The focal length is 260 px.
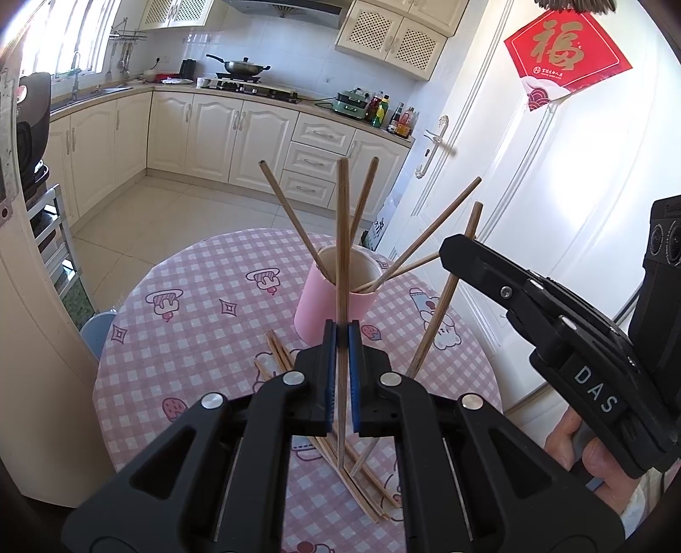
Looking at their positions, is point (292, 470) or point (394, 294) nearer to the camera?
point (292, 470)

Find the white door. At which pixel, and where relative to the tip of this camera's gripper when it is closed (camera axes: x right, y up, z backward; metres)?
(531, 191), offset (0.412, 0.188, -0.319)

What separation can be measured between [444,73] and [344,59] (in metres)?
0.838

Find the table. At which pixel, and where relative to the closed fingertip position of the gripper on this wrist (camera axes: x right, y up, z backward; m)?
(141,340), offset (-0.231, -0.055, -0.095)

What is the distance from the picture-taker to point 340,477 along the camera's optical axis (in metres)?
0.193

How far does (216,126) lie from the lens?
153.0 cm

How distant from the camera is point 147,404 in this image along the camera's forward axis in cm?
17.8

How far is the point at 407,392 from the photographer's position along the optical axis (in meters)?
0.071

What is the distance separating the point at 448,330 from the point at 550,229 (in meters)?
0.294

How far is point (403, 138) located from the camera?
175.0 centimetres

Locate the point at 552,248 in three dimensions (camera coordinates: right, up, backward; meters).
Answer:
(0.407, 0.027, -0.390)

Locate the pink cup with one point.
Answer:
(327,297)

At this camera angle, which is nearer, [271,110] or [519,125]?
[519,125]

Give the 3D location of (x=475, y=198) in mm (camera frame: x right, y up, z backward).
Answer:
(347, 166, -614)

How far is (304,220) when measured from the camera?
6.198 feet

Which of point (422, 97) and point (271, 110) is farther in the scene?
point (422, 97)

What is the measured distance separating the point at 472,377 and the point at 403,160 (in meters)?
1.692

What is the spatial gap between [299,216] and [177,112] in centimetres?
127.5

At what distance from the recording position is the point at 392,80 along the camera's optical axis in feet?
5.890

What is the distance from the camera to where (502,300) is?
96 mm
